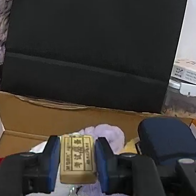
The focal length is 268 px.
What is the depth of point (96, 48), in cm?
38.8
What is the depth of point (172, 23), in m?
0.36
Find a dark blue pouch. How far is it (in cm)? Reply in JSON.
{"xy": [173, 139], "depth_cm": 27.2}
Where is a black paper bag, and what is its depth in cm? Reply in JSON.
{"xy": [98, 17], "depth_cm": 37.5}
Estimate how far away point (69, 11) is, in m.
0.38
